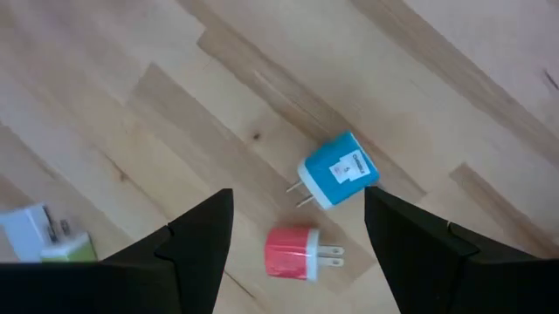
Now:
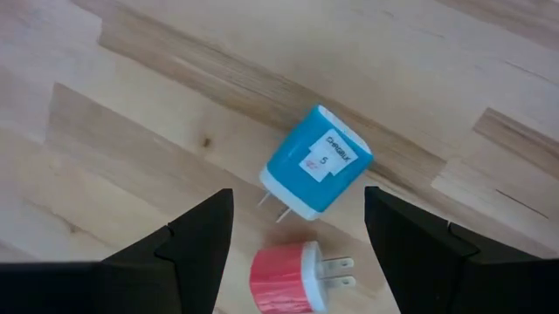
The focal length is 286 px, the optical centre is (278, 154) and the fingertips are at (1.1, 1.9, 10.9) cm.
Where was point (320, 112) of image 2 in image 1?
[352, 136]
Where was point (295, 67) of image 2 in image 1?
[335, 98]
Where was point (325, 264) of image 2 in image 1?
[321, 248]
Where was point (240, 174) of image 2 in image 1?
[275, 165]
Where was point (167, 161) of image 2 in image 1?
[220, 143]
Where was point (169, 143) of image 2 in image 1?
[226, 129]
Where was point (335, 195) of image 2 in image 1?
[348, 195]
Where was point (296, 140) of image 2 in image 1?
[330, 150]
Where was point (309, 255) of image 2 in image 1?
[313, 238]
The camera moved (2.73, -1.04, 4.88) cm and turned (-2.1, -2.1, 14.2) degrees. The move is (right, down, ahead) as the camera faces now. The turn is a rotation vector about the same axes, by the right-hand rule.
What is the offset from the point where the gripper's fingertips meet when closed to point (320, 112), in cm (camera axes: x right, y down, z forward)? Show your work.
In image 1: (352, 136)
Lens distortion: small
With the camera's turn undone = (352, 136) rotated by (2.1, 2.1, -14.2) degrees = (355, 106)
Shift in x = 355 - 320 = 35 px
Pixels from centre = 355 - 278 = 77 px
Depth = (focal length * move right - pixels from centre * move ahead) / shift = (286 * 2.73 - 77 * 4.88) / 35 = (780.78 - 375.76) / 35 = 405.02 / 35 = 11.6 cm
Right of the camera = (x - centre x) * depth / focal length = (320 - 278) * 11.6 / 286 = 1.7 cm
Down from the camera = (y - centre y) * depth / focal length = (112 - 154) * 11.6 / 286 = -1.7 cm
From the fingertips = (right, down, depth) - fingertips = (1.7, -1.7, 11.6) - (1.1, 1.9, 10.9) = (0.6, -3.6, 0.7) cm
Would the fingertips close on that exact spot? no
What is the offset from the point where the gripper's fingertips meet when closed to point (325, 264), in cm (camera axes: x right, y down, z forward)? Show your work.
In image 1: (321, 248)
Lens distortion: small
With the camera's turn undone = (321, 248) rotated by (2.1, 2.1, -14.2) degrees = (352, 223)
Shift in y = 223 - 264 = -41 px
Pixels from centre = 223 - 154 = 69 px
Depth = (focal length * move down - pixels from centre * move ahead) / shift = (286 * (-1.04) - 69 * 4.88) / (-41) = (-297.44 - 336.72) / (-41) = -634.16 / (-41) = 15.5 cm
Right of the camera = (x - centre x) * depth / focal length = (325 - 278) * 15.5 / 286 = 2.5 cm
Down from the camera = (y - centre y) * depth / focal length = (264 - 154) * 15.5 / 286 = 6.0 cm
From the fingertips = (right, down, depth) - fingertips = (2.5, 6.0, 15.5) - (1.1, 1.9, 10.9) = (1.4, 4.1, 4.6) cm
Would the fingertips close on that exact spot? no
